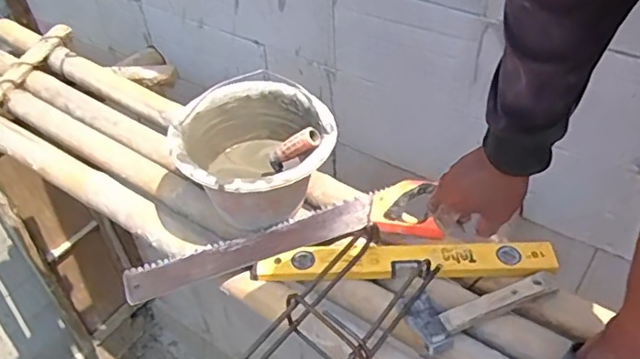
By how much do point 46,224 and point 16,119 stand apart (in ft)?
4.698

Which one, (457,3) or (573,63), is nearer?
(573,63)

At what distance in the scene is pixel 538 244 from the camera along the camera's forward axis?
0.869 metres

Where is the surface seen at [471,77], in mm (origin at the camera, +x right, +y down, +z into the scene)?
(263, -177, 966)

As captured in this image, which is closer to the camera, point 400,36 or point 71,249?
point 400,36

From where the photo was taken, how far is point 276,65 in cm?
126.2

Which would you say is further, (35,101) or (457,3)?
(35,101)

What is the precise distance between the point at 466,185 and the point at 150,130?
802 millimetres

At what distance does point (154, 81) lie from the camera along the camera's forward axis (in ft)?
4.524

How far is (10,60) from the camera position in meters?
1.368

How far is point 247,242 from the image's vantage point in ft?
2.996

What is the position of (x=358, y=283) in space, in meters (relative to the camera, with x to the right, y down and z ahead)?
(0.059, 0.162, 0.868)

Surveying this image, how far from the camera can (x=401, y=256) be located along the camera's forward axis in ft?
2.870

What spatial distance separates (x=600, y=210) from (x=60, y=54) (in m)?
1.245

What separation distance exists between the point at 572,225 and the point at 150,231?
78.9 cm

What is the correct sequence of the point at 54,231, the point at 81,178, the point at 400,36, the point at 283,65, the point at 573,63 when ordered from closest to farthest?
1. the point at 573,63
2. the point at 400,36
3. the point at 81,178
4. the point at 283,65
5. the point at 54,231

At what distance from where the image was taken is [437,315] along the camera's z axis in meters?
0.795

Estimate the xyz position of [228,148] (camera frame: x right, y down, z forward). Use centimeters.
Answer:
(-16.5, -5.5, 100.4)

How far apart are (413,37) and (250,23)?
429 millimetres

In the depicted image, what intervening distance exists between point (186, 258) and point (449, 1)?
1.966 feet

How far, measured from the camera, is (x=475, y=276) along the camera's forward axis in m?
0.864

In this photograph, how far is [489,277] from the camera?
86.5 centimetres

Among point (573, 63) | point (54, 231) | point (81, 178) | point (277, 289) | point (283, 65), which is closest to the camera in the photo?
point (573, 63)
